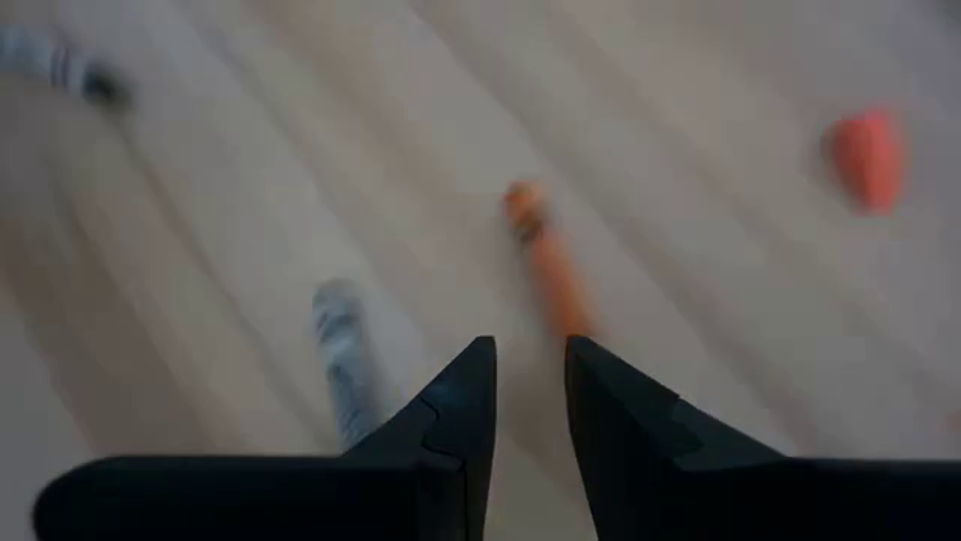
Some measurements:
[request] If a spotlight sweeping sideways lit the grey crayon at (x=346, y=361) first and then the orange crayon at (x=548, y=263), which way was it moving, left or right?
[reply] right
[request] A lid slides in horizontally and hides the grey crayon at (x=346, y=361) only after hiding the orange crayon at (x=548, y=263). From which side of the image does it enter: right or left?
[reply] right
